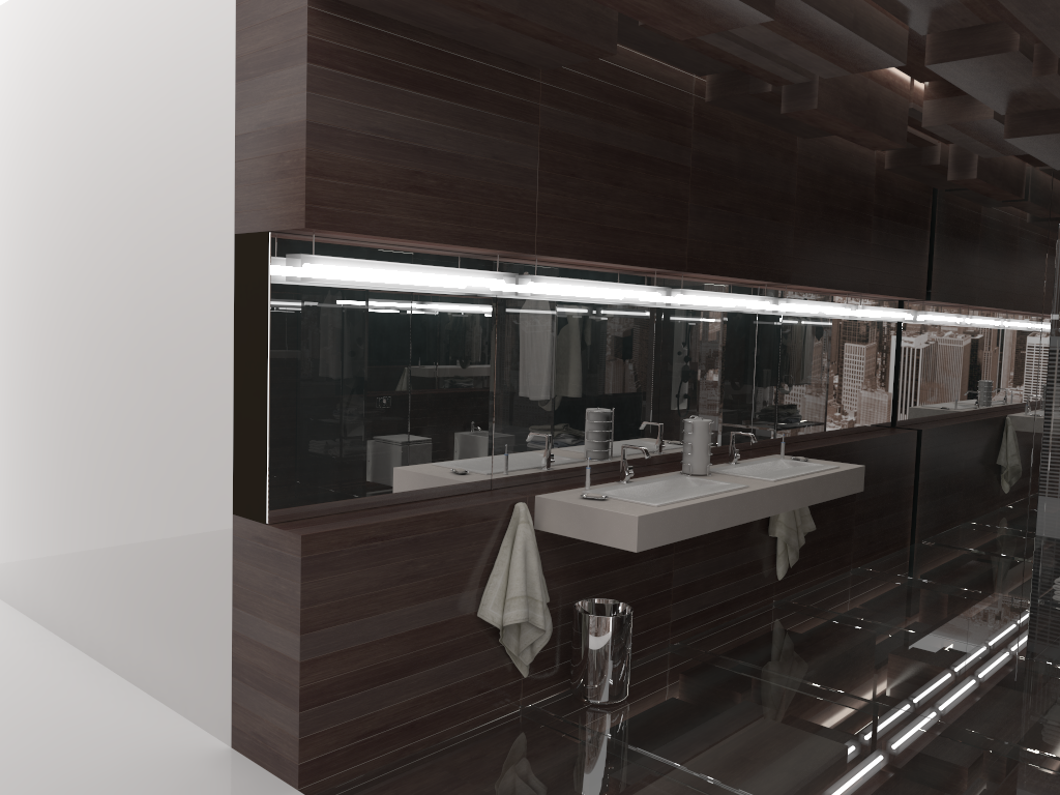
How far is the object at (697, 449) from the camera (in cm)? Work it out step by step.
Endpoints: (698, 416), (694, 475)
Physical span: about 27.0 cm
Apparent span = sqrt((698 - 694)^2 + (475 - 416)^2) = 59 px
Focal length: about 920 px
Depth = focal length * physical span / apparent span = 920 * 27.0 / 59 = 421.0 cm
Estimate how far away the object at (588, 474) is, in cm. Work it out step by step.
Endpoints: (588, 458), (587, 490)
Physical span: about 12.9 cm
Apparent span = sqrt((588 - 587)^2 + (490 - 458)^2) = 32 px
Depth = focal length * physical span / apparent span = 920 * 12.9 / 32 = 370.9 cm
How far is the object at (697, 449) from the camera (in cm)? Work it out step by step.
Endpoints: (698, 416), (694, 475)
Physical span: about 27.2 cm
Apparent span = sqrt((698 - 694)^2 + (475 - 416)^2) = 59 px
Depth = focal length * physical span / apparent span = 920 * 27.2 / 59 = 424.1 cm
